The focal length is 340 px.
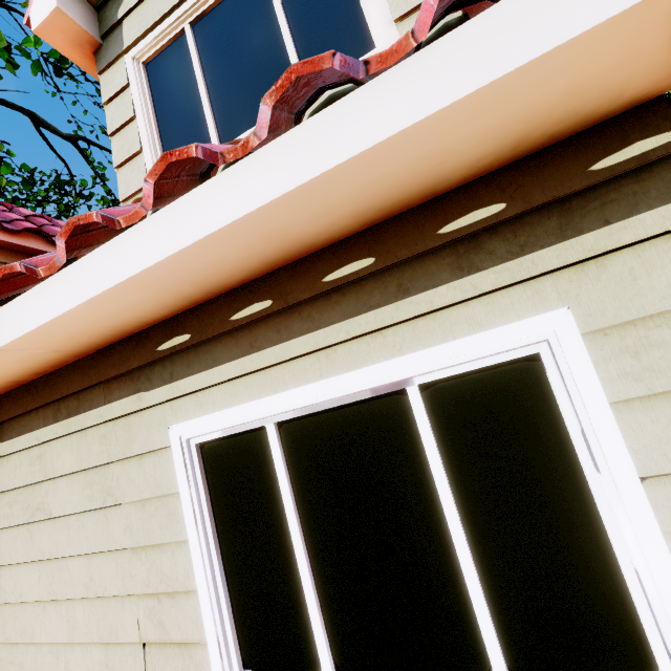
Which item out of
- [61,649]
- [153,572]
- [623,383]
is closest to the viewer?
[623,383]

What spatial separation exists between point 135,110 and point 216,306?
4.83ft

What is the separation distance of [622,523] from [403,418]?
0.79m

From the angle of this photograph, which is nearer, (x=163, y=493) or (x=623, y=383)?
(x=623, y=383)

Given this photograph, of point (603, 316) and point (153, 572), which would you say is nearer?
point (603, 316)

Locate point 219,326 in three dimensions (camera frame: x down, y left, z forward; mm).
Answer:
(-48, 620, 1797)

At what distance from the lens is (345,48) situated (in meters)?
1.67

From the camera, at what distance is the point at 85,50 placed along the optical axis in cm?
233

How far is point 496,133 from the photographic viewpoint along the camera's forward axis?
3.65ft

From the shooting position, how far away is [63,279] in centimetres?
154

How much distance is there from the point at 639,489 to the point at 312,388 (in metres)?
1.23

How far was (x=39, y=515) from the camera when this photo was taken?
2275 millimetres

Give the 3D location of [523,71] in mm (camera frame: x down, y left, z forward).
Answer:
(-699, -499, 889)

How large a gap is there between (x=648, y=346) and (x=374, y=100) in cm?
120

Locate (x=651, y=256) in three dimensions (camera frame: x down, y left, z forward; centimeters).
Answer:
(-27, -107, 114)

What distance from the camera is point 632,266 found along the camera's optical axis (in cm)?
115

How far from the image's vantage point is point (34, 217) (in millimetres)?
4918

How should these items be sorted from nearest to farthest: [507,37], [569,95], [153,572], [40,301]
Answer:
[507,37] → [569,95] → [40,301] → [153,572]

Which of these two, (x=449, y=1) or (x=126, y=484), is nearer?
(x=449, y=1)

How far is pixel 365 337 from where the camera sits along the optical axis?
1.50 metres

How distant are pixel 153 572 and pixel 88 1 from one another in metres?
3.74

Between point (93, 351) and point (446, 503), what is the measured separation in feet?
7.36

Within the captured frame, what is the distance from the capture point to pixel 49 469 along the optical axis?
2.27 meters
